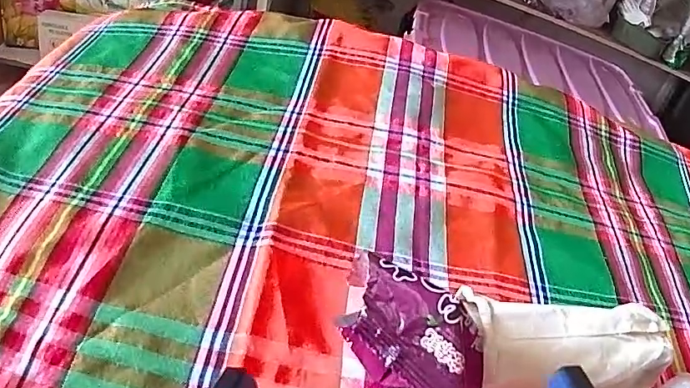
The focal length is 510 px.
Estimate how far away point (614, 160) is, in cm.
34.5
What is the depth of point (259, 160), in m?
0.247
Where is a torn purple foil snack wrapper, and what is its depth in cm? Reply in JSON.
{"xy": [414, 338], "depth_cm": 15.1}
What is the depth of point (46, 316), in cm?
15.3
